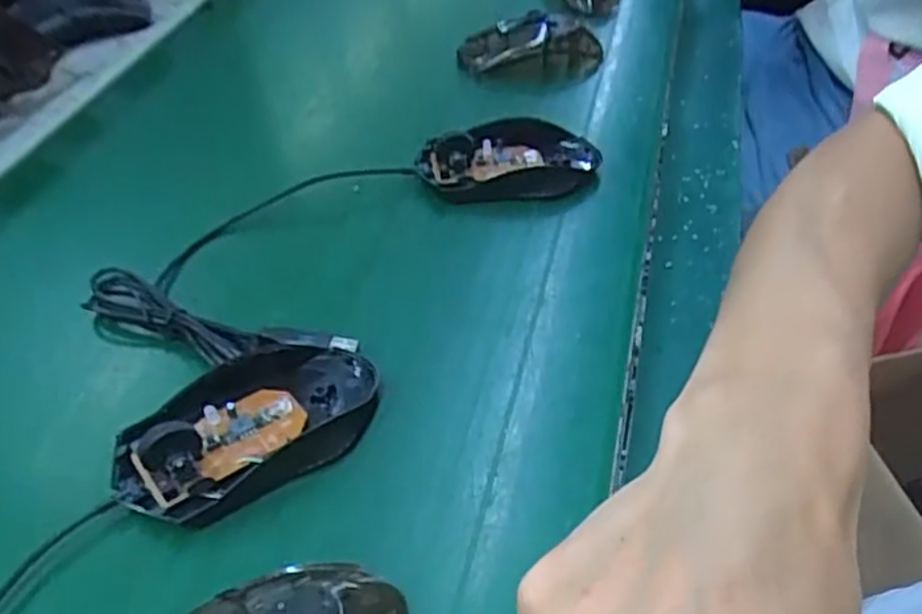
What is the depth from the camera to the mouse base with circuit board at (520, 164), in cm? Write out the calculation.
Opposite edges: (416, 163), (601, 155)
True size parallel to the image plane ≈ 11.9 cm
Size in pixels = √((601 - 416)² + (163 - 155)²) = 185 px
Focal length ≈ 770 px
Depth = focal length · true size / size in pixels = 770 · 11.9 / 185 = 49.5 cm
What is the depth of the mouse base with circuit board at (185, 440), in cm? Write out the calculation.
Opposite edges: (114, 499), (375, 368)
True size parallel to the image plane ≈ 12.7 cm
Size in pixels = √((375 - 114)² + (499 - 368)²) = 292 px
Depth = focal length · true size / size in pixels = 770 · 12.7 / 292 = 33.5 cm
